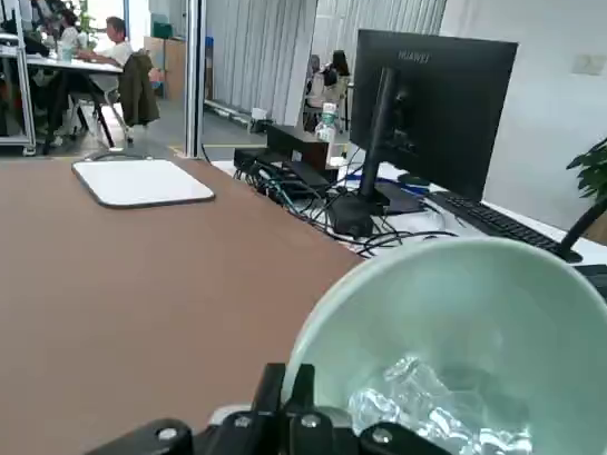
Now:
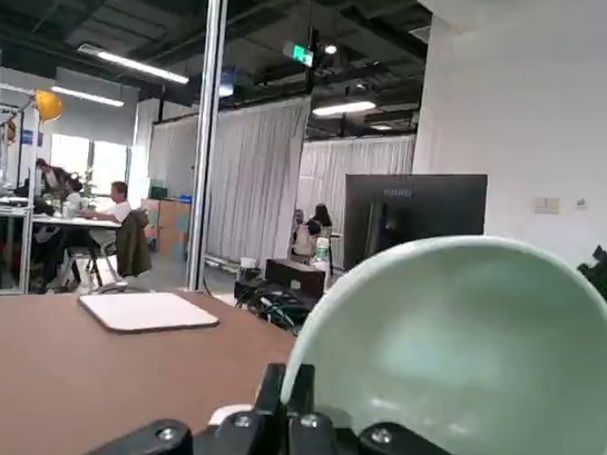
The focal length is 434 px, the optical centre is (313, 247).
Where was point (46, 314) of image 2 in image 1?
[39, 184]
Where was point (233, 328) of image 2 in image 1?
[230, 204]
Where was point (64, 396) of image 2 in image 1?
[56, 280]
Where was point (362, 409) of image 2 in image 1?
hidden
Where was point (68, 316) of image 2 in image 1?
[61, 187]
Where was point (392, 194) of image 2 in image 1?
[408, 58]
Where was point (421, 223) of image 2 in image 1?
[436, 95]
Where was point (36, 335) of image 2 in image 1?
[29, 209]
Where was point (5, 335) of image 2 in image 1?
out of view
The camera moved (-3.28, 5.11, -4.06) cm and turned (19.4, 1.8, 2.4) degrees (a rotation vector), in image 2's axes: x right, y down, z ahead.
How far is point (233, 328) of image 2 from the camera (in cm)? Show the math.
In image 1: (230, 204)
Lens distortion: small
With the camera's turn undone = (230, 204) rotated by (-19.4, -1.8, -2.4) degrees = (215, 357)
Disparity in y = 357 - 328 = 29 px
Pixels from centre = 357 - 247 = 110 px
Depth = (focal length × move down - pixels from centre × move ahead) / disparity = (434 × 5.11 - 110 × (-4.06)) / 29 = (2217.74 - (-446.6)) / 29 = 2664.34 / 29 = 91.9 cm
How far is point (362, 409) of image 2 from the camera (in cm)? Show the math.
In image 1: hidden, so can't triangulate
Depth by eye ≈ 19.3 cm
